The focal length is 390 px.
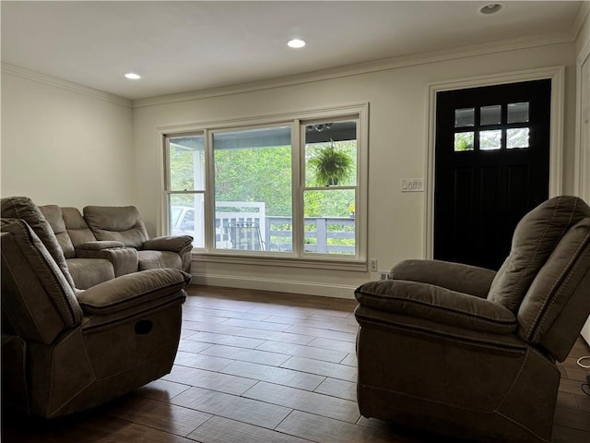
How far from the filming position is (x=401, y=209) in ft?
13.0

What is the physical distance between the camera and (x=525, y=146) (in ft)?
11.3

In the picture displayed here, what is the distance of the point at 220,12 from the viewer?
2.93 m

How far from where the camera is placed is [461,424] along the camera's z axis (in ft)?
4.95

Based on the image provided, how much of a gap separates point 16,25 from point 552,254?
398 cm

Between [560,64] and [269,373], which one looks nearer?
[269,373]

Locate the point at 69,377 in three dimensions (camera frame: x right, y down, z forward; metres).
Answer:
(-0.93, 0.64, 1.61)

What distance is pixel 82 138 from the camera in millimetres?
4816

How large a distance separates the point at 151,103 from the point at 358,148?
9.76 ft

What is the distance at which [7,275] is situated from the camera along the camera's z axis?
148cm

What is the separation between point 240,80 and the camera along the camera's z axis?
4598mm

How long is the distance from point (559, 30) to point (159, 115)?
178 inches

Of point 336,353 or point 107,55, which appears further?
point 107,55

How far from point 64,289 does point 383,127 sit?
329 cm

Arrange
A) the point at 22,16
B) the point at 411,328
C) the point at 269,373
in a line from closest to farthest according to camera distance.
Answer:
1. the point at 411,328
2. the point at 269,373
3. the point at 22,16

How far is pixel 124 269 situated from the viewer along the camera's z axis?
3887 mm

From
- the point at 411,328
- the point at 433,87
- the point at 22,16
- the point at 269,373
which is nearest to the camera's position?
the point at 411,328

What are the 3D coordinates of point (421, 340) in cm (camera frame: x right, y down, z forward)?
(50, 46, 153)

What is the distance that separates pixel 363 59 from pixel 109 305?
11.0 ft

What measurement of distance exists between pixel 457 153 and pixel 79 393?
3488 mm

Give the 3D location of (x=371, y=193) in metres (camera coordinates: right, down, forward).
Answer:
(0.81, -0.30, 4.10)

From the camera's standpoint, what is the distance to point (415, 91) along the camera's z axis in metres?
3.87

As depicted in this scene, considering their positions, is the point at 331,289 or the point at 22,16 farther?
the point at 331,289
